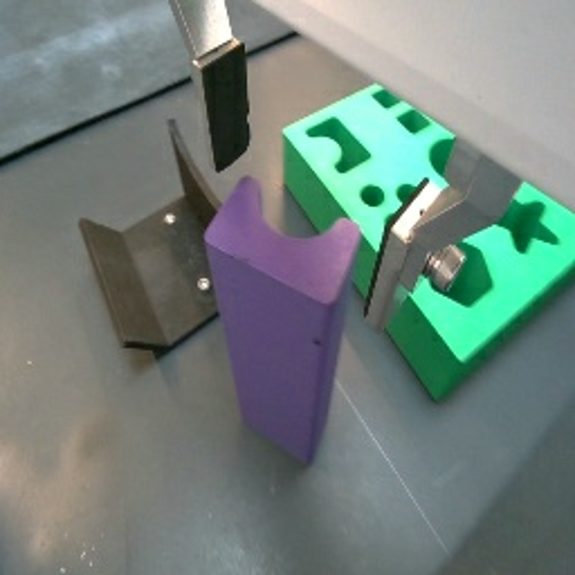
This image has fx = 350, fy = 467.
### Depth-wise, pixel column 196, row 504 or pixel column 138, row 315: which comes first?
pixel column 196, row 504

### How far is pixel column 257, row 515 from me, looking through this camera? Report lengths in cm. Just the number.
23.4

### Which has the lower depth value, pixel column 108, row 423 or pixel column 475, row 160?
pixel column 475, row 160

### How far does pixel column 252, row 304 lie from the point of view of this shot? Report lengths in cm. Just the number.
15.8

